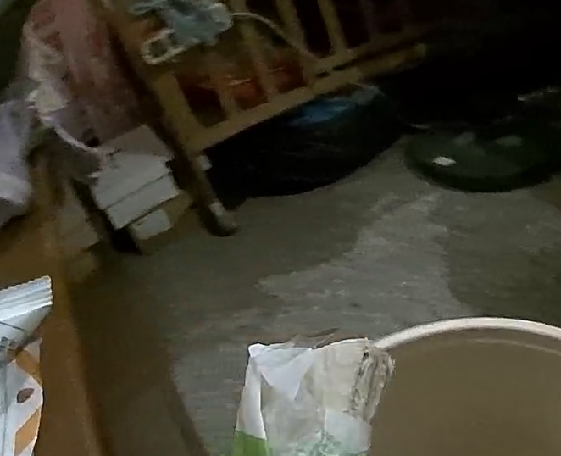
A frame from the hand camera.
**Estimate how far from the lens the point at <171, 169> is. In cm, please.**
117.4

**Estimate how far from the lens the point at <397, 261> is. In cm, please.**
92.7

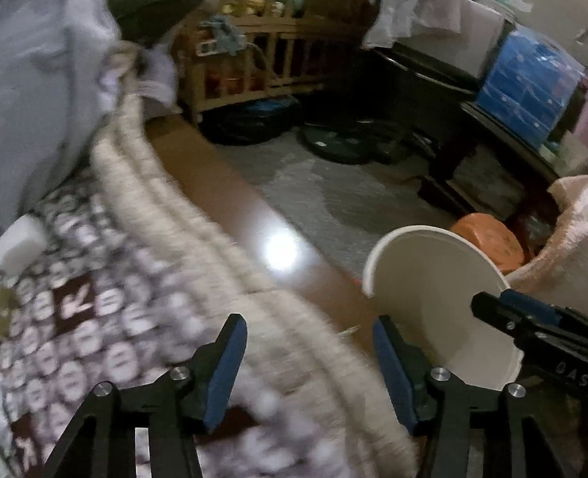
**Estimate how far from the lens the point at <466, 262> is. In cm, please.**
38.1

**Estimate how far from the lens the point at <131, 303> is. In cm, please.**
17.4

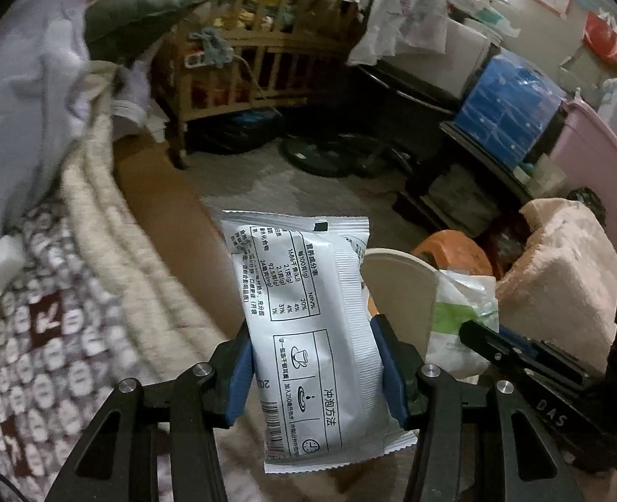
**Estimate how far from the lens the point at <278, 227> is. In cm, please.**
10.9

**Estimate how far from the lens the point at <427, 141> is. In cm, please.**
112.3

